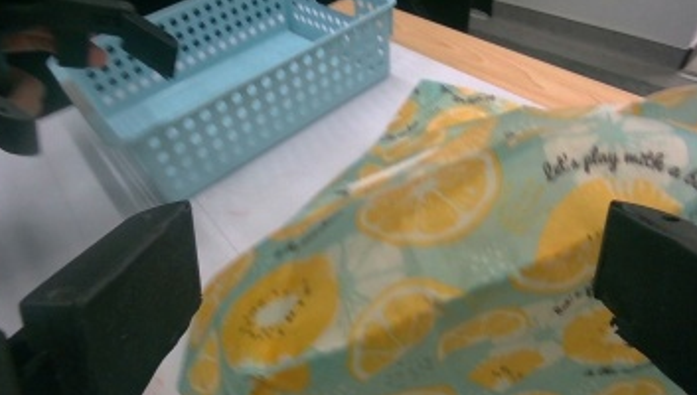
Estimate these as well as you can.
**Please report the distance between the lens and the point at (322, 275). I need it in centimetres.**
around 14.7 cm

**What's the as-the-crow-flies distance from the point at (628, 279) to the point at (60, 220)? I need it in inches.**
around 17.2 in

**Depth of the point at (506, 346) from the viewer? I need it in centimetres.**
around 15.3 cm

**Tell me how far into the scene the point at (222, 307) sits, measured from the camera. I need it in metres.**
around 0.168 m

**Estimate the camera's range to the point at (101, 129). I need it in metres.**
around 0.330 m

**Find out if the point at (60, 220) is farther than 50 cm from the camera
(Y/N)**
N

